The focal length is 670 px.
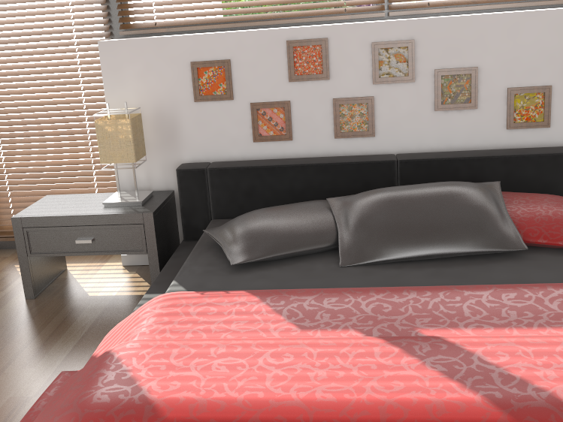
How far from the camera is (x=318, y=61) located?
3.23 m

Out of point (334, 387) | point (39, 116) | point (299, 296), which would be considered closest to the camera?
point (334, 387)

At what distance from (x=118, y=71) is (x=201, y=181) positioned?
2.34ft

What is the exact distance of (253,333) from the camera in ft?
6.69

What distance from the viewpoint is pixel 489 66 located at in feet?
10.4

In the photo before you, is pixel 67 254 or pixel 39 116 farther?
pixel 39 116

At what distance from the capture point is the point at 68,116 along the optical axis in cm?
371

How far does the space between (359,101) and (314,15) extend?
0.55 metres

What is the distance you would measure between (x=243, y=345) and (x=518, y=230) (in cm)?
131

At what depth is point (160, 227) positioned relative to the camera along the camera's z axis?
10.4 feet

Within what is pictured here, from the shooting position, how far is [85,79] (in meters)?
3.67

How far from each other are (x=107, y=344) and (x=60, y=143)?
1.89 m

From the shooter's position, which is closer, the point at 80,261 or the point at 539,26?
the point at 539,26

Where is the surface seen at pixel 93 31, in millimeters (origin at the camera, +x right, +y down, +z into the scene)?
(-1038, -990, 3631)

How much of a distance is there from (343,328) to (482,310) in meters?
0.44

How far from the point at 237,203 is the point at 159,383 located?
63.8 inches

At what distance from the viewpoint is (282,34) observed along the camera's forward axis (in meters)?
3.21

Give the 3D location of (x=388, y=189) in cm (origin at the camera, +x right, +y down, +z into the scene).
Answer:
(44, -9, 276)

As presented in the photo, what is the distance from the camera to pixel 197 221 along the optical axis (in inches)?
131

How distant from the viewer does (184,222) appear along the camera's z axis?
3345 mm

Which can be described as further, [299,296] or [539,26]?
[539,26]

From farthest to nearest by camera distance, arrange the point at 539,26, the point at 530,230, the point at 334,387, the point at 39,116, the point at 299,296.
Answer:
the point at 39,116 → the point at 539,26 → the point at 530,230 → the point at 299,296 → the point at 334,387

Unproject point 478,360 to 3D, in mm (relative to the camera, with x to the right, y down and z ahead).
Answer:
(514, 391, 1767)
